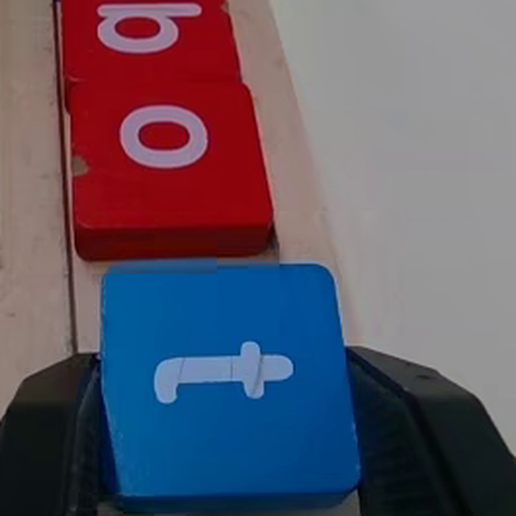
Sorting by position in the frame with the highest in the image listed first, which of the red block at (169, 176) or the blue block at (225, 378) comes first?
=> the red block
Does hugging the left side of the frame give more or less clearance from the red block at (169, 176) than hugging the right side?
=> less
